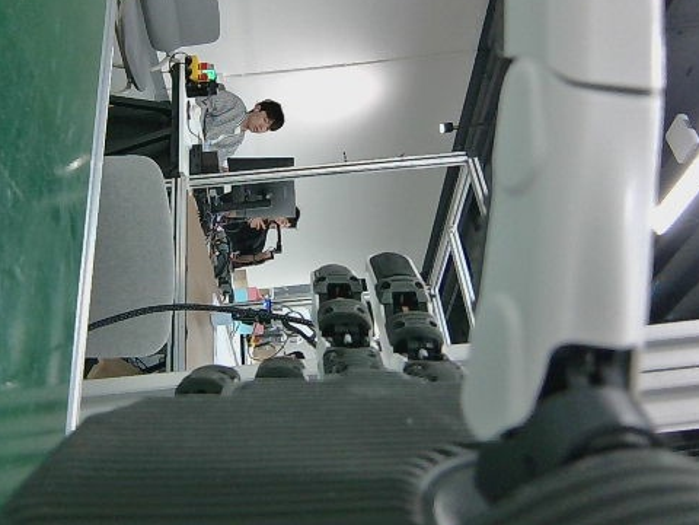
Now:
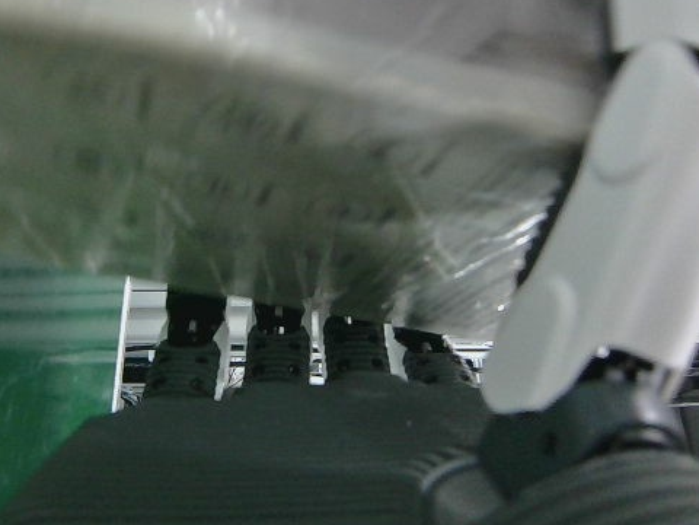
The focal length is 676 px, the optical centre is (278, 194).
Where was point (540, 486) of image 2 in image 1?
on the gripper
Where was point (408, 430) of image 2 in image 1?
on the gripper
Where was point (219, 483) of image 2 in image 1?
on the gripper
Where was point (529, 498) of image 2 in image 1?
on the gripper
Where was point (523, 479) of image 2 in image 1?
on the gripper
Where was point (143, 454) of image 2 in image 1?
on the gripper
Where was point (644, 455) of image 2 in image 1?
on the gripper
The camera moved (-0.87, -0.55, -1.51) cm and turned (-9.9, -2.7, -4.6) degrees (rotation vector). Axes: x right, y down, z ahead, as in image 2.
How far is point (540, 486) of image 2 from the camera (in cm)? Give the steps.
In image 1: it moves with the camera, so can't triangulate
Estimated depth ≈ 6.7 cm
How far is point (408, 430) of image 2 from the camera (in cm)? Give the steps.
In image 1: it moves with the camera, so can't triangulate
Estimated depth ≈ 9.2 cm
